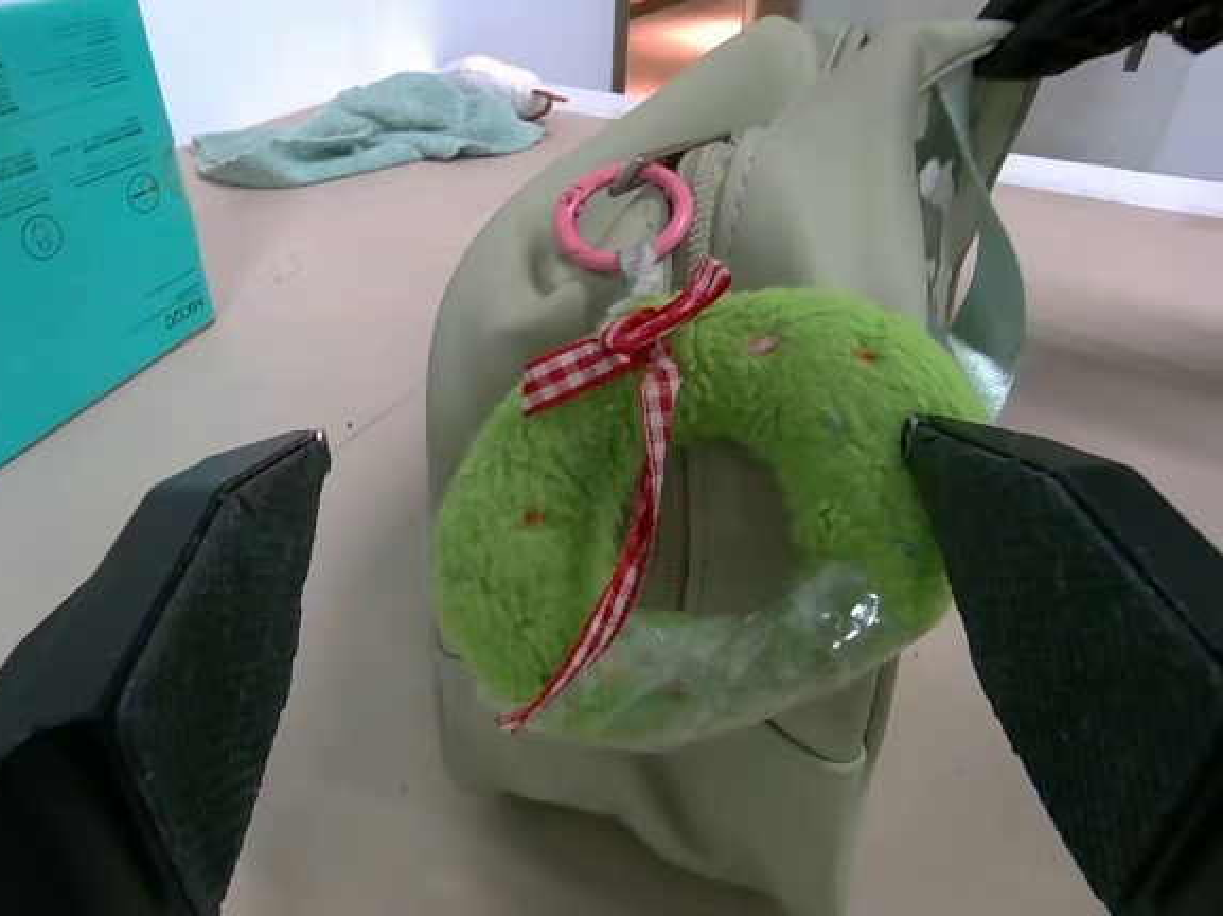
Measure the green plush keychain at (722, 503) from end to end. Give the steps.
True size ≈ 7.8 cm
Edges: (464, 657), (956, 365)
Size in pixels = √((956 - 464)² + (657 - 365)²) = 572 px
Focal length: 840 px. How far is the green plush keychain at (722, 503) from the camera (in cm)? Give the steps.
Distance = focal length × true size / size in pixels = 840 × 7.8 / 572 = 11.5 cm
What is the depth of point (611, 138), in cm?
17.2
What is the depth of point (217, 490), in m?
0.078
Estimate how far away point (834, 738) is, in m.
0.142
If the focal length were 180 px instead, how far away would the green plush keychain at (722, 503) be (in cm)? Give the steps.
Distance = focal length × true size / size in pixels = 180 × 7.8 / 572 = 2.5 cm
